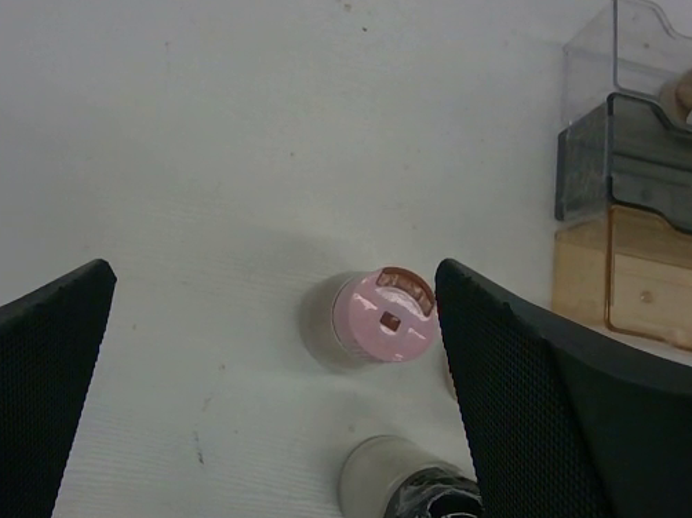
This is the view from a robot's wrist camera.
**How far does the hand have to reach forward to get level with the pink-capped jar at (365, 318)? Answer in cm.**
5.2 centimeters

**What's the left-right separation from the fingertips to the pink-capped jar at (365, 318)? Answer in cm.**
4.2 centimeters to the right

